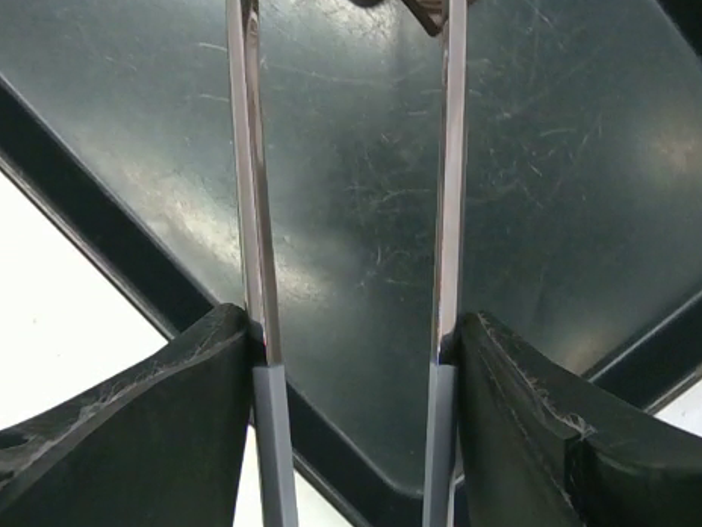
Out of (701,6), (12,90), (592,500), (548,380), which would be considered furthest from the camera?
(12,90)

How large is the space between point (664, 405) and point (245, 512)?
0.187 m

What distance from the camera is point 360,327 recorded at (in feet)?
0.916

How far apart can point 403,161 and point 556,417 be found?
0.189m

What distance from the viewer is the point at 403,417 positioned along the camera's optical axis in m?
0.289

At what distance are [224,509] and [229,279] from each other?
162 millimetres

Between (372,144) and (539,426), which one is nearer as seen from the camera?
(539,426)

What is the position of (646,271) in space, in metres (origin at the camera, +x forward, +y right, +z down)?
(0.271, 0.123, 0.003)

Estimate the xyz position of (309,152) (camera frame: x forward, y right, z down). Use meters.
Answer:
(0.261, -0.016, -0.044)

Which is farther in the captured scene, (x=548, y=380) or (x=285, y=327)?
(x=285, y=327)

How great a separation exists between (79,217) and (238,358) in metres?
0.150

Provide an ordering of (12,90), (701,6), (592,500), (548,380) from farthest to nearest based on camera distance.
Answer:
(12,90) → (701,6) → (548,380) → (592,500)

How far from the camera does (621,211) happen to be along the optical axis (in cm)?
26.5

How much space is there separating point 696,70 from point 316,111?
15.0cm

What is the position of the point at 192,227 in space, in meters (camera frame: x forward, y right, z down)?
(0.269, -0.064, -0.015)

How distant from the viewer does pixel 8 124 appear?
0.814ft

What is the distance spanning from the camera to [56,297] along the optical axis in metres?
0.279

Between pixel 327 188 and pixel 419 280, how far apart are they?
0.178 feet

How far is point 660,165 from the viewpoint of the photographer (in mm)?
260

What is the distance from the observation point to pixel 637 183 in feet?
0.859

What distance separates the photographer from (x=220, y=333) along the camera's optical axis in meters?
0.121

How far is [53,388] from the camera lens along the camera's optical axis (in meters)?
0.290

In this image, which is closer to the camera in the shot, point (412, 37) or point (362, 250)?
point (412, 37)
